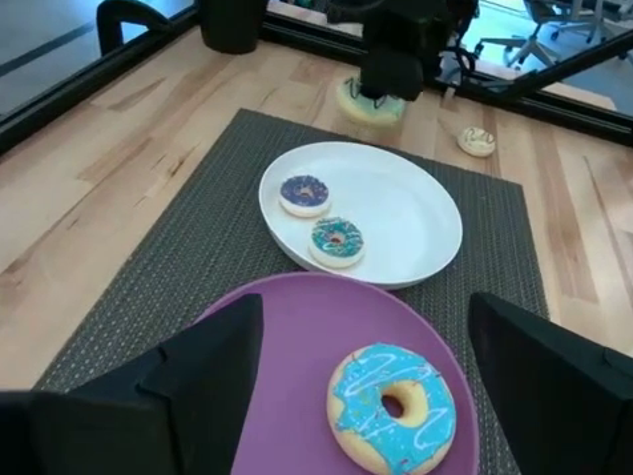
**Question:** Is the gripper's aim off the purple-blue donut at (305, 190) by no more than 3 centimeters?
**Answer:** no

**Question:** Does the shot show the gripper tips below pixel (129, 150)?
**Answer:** yes

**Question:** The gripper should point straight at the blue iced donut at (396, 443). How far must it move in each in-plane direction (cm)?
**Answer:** 2.7 centimeters to the right and 13.7 centimeters down

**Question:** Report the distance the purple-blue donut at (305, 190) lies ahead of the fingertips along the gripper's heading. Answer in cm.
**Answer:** around 30.5 centimeters

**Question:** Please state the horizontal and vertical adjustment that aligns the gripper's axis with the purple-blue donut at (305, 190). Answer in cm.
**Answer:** 3.5 centimeters to the left and 4.1 centimeters down

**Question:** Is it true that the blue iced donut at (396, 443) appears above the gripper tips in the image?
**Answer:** no

